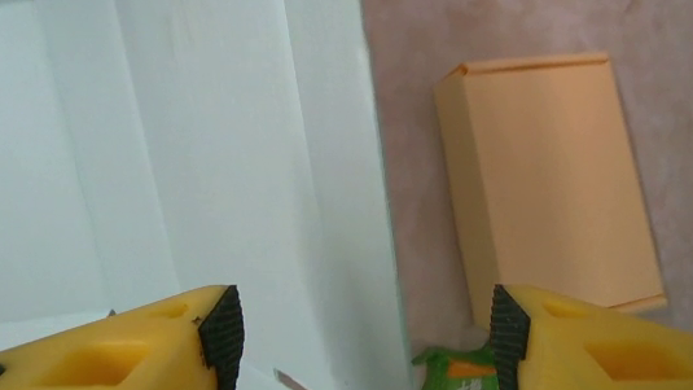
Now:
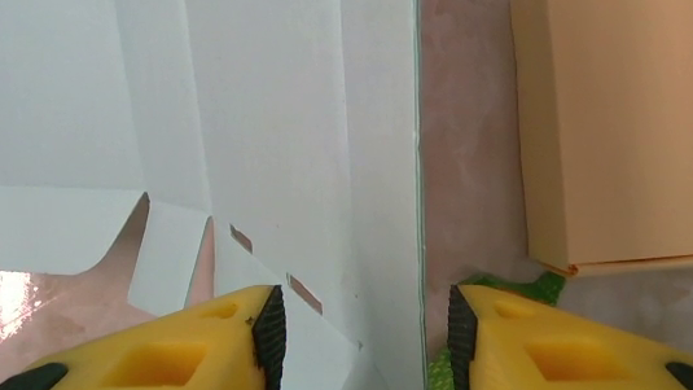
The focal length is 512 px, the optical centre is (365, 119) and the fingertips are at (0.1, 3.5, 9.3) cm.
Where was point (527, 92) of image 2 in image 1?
[456, 172]
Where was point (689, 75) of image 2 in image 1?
[591, 144]
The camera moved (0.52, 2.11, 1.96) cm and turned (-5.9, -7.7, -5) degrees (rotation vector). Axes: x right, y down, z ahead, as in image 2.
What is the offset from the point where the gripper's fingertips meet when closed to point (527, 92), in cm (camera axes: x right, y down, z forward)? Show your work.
In image 1: (456, 172)
Lens distortion: small
With the camera's turn undone = (456, 172) rotated by (5.9, 7.7, 5) degrees = (525, 131)
Shift in y = 131 - 92 = 39 px
Pixels from centre = 131 - 119 = 12 px
Depth = (focal length * move down - pixels from centre * move ahead) / shift = (512 * 2.11 - 12 * 1.96) / 39 = (1080.32 - 23.52) / 39 = 1056.8 / 39 = 27.1 cm
Right of the camera = (x - centre x) * depth / focal length = (527 - 365) * 27.1 / 512 = 8.6 cm
Down from the camera = (y - centre y) * depth / focal length = (92 - 119) * 27.1 / 512 = -1.4 cm
Offset = (right, down, depth) - fingertips = (8.6, -1.4, 27.1) - (0.1, 3.5, 9.3) = (8.5, -4.9, 17.8) cm
Is that point where the fingertips would close? no
